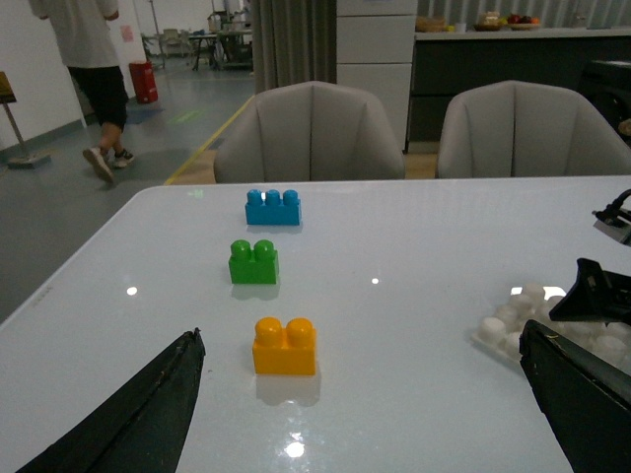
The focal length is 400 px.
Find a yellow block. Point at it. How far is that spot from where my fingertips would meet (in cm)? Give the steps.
Where the fingertips would meet: at (349, 325), depth ~ 10.2 cm
Yellow block: at (284, 347), depth ~ 39.5 cm
Forward = object depth - fingertip depth = 39.5 - 10.2 = 29.3 cm
Right of the fingertips ~ -4.0 cm
Down from the fingertips ~ 8.4 cm
Straight-line distance = sqrt(forward**2 + right**2 + down**2) = sqrt(29.3**2 + (-4.0)**2 + 8.4**2) = 30.7 cm
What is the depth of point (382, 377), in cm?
40.9
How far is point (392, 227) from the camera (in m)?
0.706
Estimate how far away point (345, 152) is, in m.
1.031
